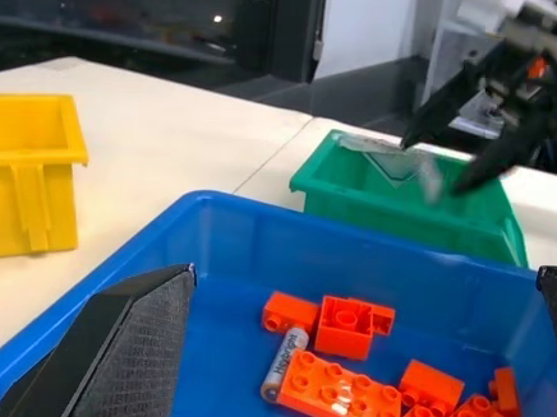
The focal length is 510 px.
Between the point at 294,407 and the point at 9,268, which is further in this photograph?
the point at 9,268

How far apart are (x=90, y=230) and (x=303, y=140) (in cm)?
31.2

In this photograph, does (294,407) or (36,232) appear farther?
(36,232)

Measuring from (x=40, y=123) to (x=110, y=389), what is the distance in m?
0.399

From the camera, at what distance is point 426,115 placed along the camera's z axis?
1.257ft

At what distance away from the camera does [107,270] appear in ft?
0.782

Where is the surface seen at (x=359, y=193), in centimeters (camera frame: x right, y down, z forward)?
(5.2, -0.9, 31.8)

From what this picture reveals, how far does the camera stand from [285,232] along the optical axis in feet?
1.032

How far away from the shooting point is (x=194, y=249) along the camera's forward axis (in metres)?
0.323

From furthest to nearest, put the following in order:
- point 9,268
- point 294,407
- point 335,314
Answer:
point 9,268, point 335,314, point 294,407

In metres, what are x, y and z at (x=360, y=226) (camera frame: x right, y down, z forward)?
(0.053, 0.012, 0.321)

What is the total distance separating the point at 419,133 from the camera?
38.8 cm

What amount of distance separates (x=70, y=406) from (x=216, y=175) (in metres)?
0.447

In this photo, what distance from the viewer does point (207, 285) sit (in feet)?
1.079

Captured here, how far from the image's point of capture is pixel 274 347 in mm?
282

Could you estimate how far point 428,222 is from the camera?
304mm

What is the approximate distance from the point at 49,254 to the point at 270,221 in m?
0.160

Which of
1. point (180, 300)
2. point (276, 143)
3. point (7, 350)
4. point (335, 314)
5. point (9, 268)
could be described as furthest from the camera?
point (276, 143)

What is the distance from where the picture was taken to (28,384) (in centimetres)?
6.2

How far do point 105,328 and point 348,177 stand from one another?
0.360 m

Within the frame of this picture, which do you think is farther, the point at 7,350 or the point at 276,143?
the point at 276,143

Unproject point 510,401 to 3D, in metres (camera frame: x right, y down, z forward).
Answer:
(0.120, 0.100, 0.243)

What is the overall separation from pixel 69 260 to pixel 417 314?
23.5cm
